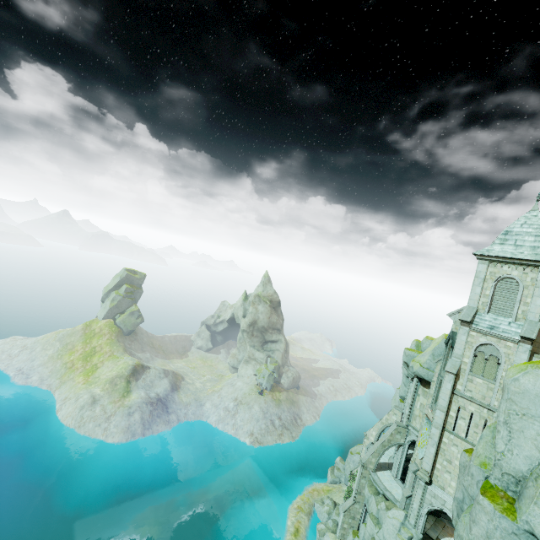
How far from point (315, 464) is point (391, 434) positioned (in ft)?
110

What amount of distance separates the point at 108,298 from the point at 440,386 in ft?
256

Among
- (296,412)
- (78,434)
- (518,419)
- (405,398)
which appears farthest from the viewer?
(296,412)

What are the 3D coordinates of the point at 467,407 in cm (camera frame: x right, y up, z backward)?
(1724, -1195, -2353)

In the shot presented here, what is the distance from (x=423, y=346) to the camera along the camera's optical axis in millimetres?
37094

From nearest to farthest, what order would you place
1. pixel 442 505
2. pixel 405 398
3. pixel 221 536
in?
pixel 442 505 → pixel 405 398 → pixel 221 536

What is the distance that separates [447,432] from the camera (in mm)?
24375

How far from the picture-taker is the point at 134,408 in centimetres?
5259

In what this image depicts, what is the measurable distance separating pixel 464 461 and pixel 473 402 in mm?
17773

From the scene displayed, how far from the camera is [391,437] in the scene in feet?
108

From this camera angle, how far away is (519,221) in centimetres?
2455

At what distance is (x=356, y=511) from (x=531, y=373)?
37.3m

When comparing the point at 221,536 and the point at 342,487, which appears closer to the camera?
the point at 221,536

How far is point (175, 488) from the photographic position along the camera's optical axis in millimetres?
46375

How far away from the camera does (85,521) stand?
127ft

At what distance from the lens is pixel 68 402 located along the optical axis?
173 ft

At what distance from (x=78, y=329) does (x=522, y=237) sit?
86.6 meters

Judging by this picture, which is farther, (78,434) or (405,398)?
(78,434)

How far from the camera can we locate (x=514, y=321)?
22.6m

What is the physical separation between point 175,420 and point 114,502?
16.2 metres

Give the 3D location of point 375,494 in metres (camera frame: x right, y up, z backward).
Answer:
(12.04, -25.67, -30.94)

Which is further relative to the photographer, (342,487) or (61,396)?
(61,396)

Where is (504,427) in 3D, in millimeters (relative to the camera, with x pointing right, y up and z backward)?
(7215, -4849, -8320)
